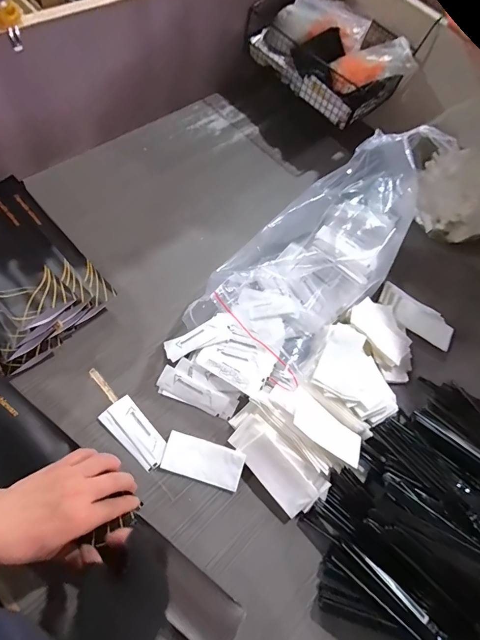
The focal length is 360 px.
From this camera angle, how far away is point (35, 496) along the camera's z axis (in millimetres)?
299

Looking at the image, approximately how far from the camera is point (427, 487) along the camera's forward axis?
0.428m

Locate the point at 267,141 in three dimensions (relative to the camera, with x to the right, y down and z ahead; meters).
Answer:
(0.050, -0.349, 0.723)

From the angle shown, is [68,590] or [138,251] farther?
[138,251]

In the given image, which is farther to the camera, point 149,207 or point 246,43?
point 246,43

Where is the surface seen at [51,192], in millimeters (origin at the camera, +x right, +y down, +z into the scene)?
(-299, -201, 550)

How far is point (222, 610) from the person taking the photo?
0.390 m

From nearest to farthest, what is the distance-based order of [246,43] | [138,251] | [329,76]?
[138,251], [329,76], [246,43]

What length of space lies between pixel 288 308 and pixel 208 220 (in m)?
0.196

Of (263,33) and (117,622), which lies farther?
(263,33)

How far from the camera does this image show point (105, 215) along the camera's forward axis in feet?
1.820

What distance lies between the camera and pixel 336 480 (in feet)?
1.493

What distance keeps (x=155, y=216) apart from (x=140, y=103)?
0.232 m

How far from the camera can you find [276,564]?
0.420 metres

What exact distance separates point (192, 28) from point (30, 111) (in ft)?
0.961

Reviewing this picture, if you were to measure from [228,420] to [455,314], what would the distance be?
43.0 centimetres

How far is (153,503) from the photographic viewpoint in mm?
414

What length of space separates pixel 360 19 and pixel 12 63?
0.586m

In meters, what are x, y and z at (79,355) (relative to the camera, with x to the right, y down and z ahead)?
(-0.215, 0.048, 0.464)

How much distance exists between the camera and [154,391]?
0.466m

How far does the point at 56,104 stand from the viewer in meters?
0.543

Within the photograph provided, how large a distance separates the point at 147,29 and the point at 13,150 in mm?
283

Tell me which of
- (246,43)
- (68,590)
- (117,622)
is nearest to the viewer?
(117,622)
